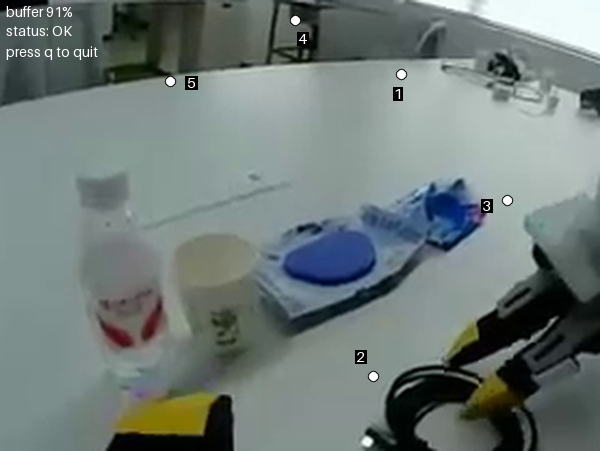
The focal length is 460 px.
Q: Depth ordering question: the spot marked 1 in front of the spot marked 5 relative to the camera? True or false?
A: False.
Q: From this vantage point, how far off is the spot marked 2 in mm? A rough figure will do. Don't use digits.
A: Three hundred sixty-two millimetres.
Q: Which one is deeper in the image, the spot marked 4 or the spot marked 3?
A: The spot marked 4.
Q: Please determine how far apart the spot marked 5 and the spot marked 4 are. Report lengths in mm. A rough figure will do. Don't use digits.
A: Two thousand two hundred sixty millimetres.
